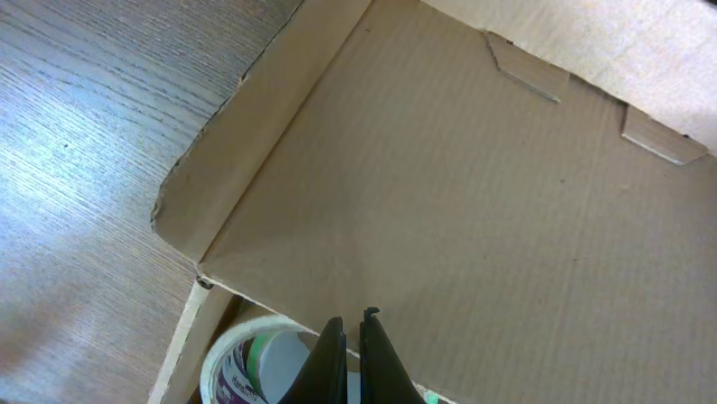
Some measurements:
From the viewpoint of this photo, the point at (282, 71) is 0.10 meters away.
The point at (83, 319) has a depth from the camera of 0.25 meters.
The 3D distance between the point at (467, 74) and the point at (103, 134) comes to 0.19 meters.
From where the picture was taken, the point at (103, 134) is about 0.20 meters away.
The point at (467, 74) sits 0.14 meters from the camera.
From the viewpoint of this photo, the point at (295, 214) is 0.11 meters away.
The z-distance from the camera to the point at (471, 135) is 0.13 meters.
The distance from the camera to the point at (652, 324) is 0.11 meters.
